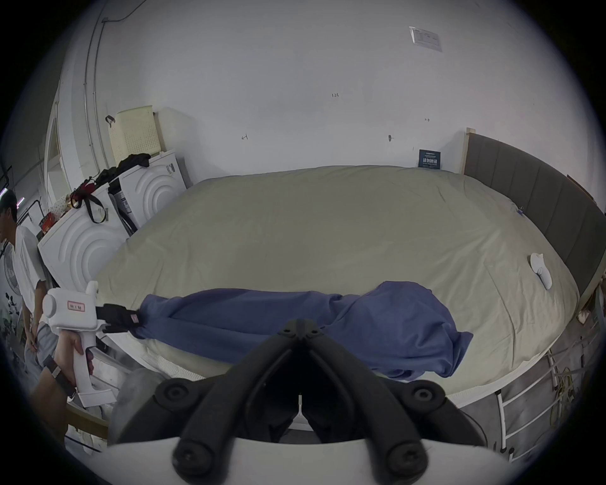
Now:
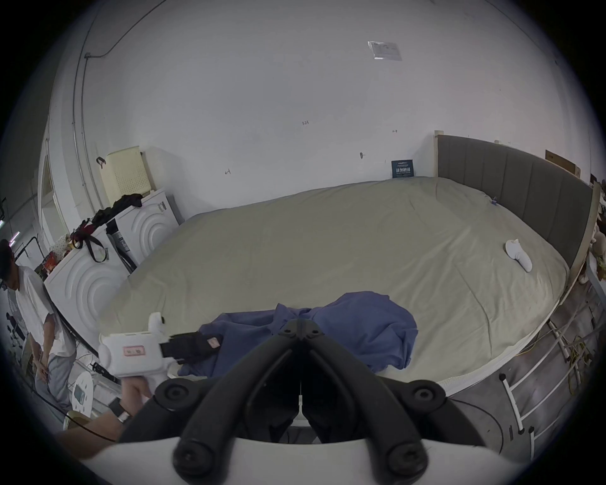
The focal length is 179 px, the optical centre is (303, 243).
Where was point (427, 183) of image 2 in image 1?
[454, 178]
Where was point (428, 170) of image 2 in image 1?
[454, 165]
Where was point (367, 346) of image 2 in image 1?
[417, 350]
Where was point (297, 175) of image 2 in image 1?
[319, 148]
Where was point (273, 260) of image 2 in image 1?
[291, 233]
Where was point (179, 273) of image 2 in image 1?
[181, 238]
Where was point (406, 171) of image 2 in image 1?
[433, 163]
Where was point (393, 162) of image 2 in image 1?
[421, 151]
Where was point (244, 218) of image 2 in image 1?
[259, 185]
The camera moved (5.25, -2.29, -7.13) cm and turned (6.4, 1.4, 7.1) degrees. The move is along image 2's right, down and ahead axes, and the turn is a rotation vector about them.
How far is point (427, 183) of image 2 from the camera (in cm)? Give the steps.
In image 1: (454, 178)
Lens distortion: too large to triangulate
Estimated depth ≈ 88.3 cm
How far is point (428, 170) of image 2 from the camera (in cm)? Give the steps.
In image 1: (454, 165)
Lens distortion: too large to triangulate
Estimated depth ≈ 108.8 cm
